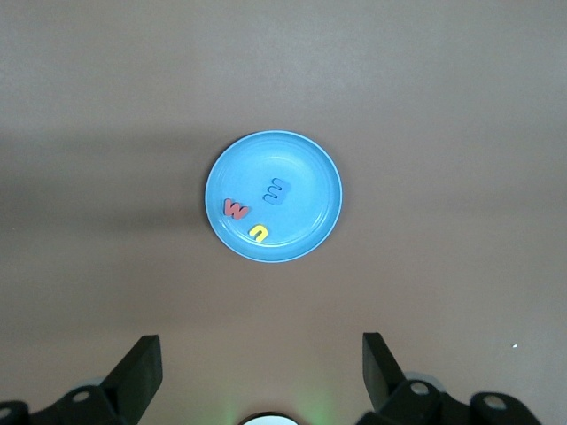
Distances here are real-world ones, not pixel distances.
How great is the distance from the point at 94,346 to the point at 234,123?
0.434m

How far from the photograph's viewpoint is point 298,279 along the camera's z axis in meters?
0.565

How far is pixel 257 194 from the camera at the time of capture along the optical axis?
0.504 metres

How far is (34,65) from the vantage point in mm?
424

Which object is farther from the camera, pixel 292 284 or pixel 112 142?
pixel 292 284

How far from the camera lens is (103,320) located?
550 millimetres

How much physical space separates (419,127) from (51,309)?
0.630m

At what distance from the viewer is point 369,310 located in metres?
0.601

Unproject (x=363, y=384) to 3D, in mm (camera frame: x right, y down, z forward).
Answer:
(151, 330, 658)

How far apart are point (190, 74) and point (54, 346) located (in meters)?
0.486

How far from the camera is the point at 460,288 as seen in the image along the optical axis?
60.9 centimetres

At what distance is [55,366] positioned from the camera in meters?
0.568

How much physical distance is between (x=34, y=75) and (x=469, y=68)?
582mm

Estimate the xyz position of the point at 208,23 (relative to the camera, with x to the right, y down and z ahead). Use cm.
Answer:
(-9.7, -24.2, 43.1)

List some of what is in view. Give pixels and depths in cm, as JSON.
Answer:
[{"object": "blue plate", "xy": [306, 173], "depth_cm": 50.2}]

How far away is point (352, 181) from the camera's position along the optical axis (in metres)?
0.520

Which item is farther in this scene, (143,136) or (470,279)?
(470,279)

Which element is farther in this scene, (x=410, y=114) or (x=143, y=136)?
(x=410, y=114)
